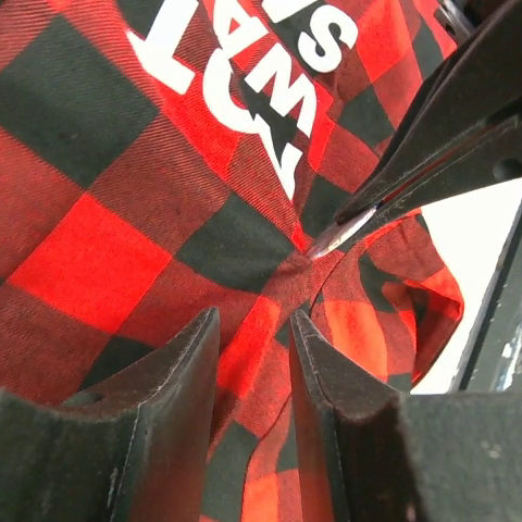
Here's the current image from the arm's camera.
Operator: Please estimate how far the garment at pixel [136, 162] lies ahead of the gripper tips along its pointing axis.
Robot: 4.5 centimetres from the fingertips.
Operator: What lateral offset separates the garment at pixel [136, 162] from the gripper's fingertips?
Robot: About 4.2 centimetres left.
